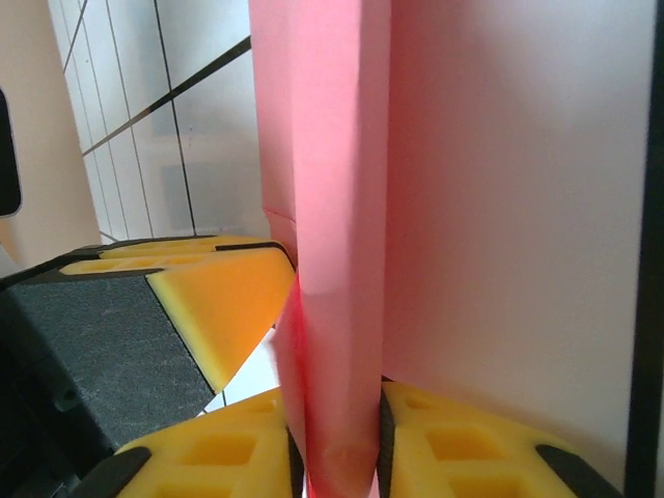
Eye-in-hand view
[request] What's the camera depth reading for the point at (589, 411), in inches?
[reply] 2.7
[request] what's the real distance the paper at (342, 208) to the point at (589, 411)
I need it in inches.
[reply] 2.1
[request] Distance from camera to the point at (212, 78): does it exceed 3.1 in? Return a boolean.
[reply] True
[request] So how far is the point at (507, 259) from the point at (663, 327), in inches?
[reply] 1.0
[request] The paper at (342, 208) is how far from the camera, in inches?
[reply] 2.6
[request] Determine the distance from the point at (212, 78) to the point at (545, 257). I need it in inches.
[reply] 5.6
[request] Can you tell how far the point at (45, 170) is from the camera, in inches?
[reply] 20.9
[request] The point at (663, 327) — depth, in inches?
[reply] 2.3
